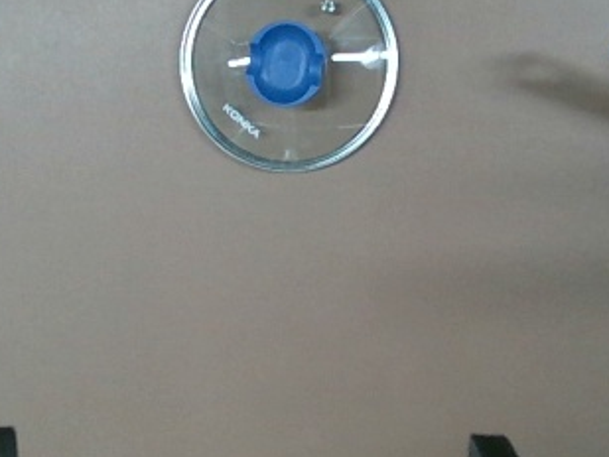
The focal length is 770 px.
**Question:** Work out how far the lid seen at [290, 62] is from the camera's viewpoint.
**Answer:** 54.9cm

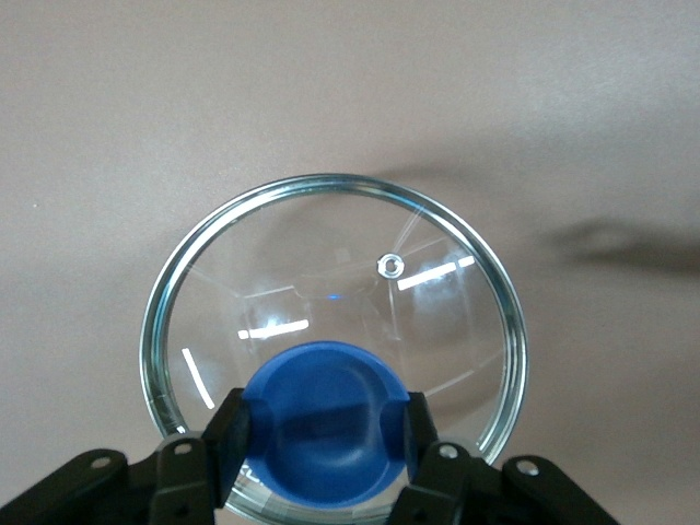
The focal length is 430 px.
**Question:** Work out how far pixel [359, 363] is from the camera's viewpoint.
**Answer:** 14.7cm

